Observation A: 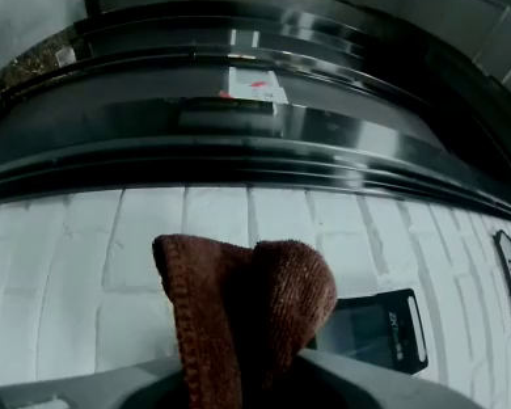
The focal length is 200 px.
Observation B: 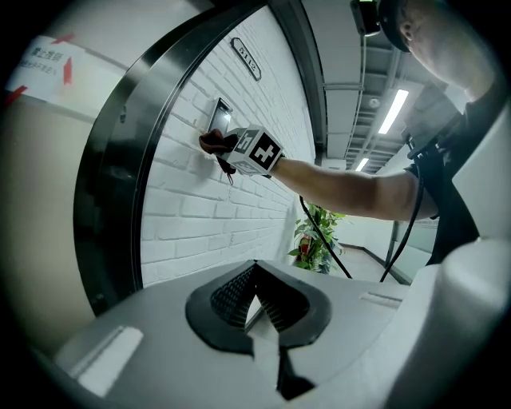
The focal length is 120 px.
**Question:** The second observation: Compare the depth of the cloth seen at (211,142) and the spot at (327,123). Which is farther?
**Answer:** the spot at (327,123)

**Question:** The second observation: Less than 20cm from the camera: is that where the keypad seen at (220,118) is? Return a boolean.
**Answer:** false

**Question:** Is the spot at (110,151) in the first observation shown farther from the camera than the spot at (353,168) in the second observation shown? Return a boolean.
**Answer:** false

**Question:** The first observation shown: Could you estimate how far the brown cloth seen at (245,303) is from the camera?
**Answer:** 7.9cm

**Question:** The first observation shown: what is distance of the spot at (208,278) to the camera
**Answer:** 8.0cm

